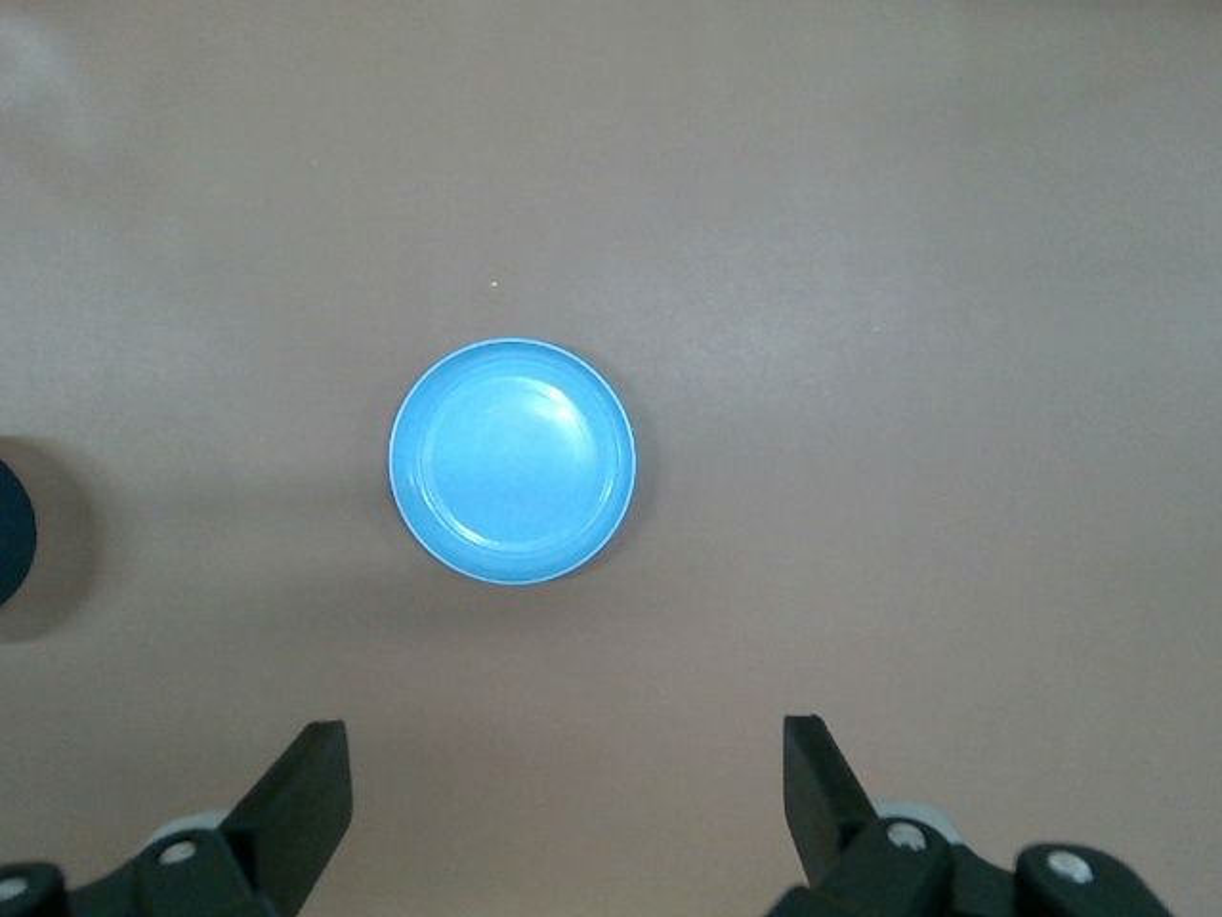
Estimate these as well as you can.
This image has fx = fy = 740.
Operator: Can I get the width of the light-blue plate seen at <512, 465>?
Robot: 199 mm
Operator: Give the depth of the light-blue plate seen at <512, 465> relative to the camera.
Robot: 603 mm
